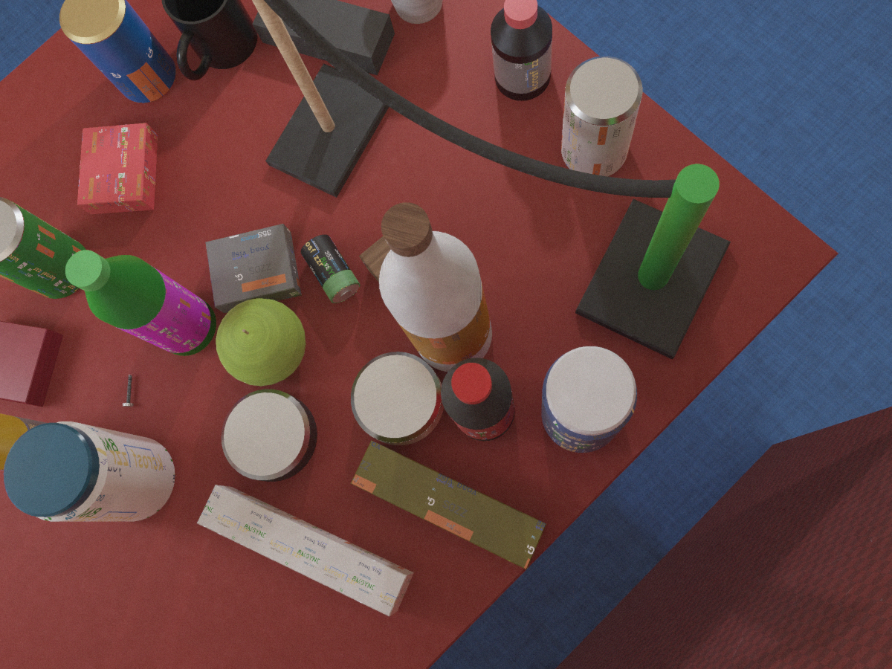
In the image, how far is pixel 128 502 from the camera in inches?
28.00

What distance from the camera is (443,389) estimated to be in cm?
66.2

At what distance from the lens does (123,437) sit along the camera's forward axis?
72.2 cm

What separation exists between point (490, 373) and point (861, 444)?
52.9cm

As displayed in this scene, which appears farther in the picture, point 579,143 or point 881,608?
point 579,143

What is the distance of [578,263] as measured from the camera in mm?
797

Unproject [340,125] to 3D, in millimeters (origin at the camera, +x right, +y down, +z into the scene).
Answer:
(-109, -215, 841)

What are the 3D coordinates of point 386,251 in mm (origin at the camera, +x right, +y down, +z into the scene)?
(-57, -78, 773)

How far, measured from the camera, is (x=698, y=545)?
123.7 cm

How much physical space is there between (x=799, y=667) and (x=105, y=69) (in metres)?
0.811

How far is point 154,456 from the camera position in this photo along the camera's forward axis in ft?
2.473

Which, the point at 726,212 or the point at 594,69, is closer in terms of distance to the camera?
the point at 594,69

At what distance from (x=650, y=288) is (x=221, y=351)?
0.401 m

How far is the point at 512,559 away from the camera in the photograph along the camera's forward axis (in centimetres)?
70.4

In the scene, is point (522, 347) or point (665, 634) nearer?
point (522, 347)

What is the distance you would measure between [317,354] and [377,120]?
0.818 ft

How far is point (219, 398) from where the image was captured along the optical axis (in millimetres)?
806
